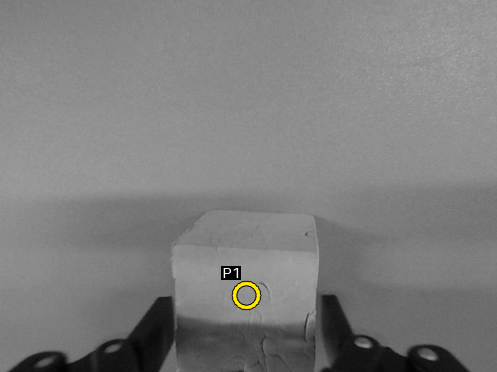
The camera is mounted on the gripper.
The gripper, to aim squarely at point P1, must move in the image up.
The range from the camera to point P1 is 5.1 in.
